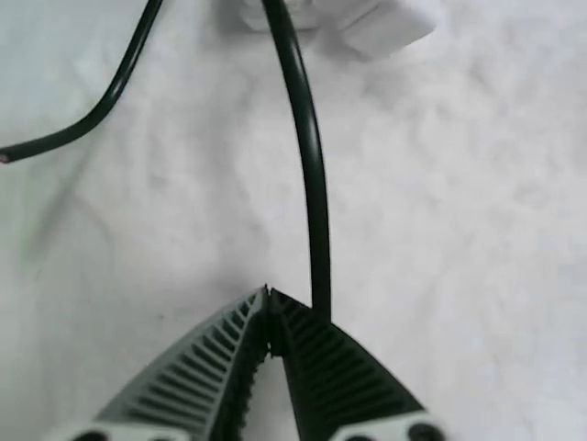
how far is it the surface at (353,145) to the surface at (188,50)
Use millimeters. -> 66 millimeters
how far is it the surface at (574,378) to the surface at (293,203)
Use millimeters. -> 97 millimeters
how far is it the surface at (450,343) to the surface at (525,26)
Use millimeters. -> 102 millimeters
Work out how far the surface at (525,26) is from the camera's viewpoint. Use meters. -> 0.133 meters
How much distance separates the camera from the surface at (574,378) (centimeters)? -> 12.1 centimeters
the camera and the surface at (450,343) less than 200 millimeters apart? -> Yes
